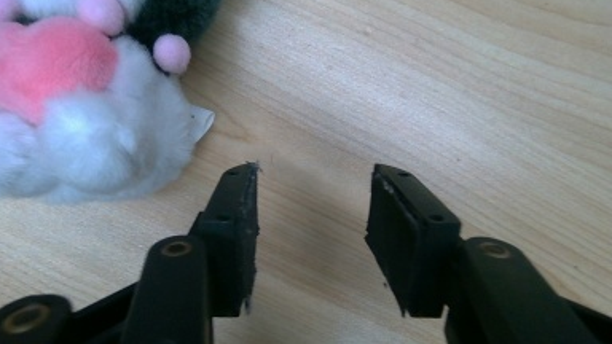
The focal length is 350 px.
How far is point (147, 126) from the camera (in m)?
0.08
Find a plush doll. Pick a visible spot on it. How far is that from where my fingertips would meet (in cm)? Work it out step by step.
Where the fingertips would meet: at (313, 199), depth ≈ 11.2 cm
Plush doll: at (83, 132), depth ≈ 7.1 cm
Ahead = object depth − fingertip depth = 7.1 − 11.2 = -4.1 cm
Right of the fingertips ≈ -5.1 cm
Down from the fingertips ≈ -1.6 cm
Total distance = √(ahead² + right² + down²) = √((-4.1)² + (-5.1)² + (-1.6)²) = 6.7 cm
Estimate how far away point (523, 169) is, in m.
0.14
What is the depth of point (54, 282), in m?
0.12
